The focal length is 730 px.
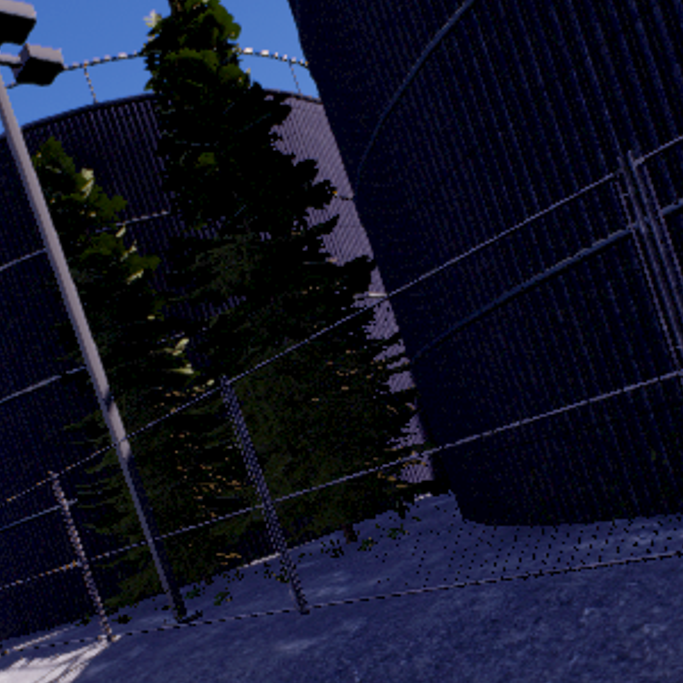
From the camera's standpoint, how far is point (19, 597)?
18841mm

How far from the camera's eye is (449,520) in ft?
43.7

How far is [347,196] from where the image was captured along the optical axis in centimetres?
2308

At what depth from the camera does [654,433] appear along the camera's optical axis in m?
7.76

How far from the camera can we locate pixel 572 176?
8.19 meters

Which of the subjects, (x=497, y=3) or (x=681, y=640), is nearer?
(x=681, y=640)

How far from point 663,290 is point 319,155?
18052mm

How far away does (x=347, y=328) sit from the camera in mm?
15102

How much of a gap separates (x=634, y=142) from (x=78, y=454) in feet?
49.6

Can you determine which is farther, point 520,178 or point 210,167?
point 210,167

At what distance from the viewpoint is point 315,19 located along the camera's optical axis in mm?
12636

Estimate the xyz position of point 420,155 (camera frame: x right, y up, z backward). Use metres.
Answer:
(1.03, 2.34, -10.36)

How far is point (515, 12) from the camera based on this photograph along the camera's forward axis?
851cm

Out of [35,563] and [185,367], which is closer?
[185,367]

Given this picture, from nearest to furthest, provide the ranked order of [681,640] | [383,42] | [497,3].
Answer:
1. [681,640]
2. [497,3]
3. [383,42]

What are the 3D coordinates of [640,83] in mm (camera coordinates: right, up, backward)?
(2820, 2336, -7544)

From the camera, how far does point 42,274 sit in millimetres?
19012

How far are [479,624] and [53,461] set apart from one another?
15.1 m

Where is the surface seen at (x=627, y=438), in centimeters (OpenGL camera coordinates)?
(316, -112, -805)

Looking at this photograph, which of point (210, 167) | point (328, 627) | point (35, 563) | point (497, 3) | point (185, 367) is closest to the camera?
point (328, 627)

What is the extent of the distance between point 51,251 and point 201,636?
22.4 ft

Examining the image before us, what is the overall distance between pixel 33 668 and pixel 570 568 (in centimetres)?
1094

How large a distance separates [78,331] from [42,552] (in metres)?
9.13
